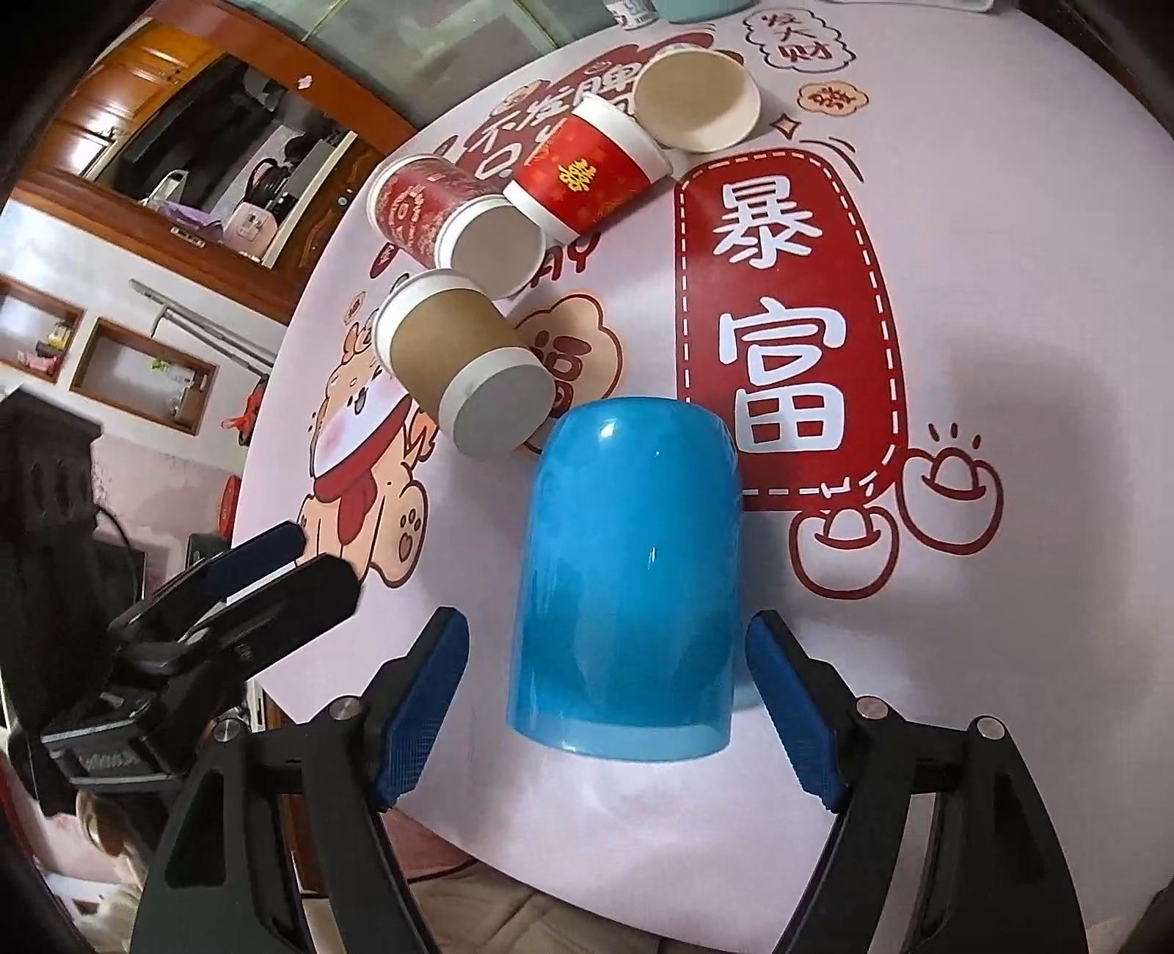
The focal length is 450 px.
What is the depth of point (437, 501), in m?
0.24
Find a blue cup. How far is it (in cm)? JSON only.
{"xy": [625, 630], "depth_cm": 11.1}
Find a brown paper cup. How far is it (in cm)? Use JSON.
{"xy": [442, 336], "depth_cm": 17.8}
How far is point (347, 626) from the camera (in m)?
0.27
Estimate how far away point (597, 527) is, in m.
0.12
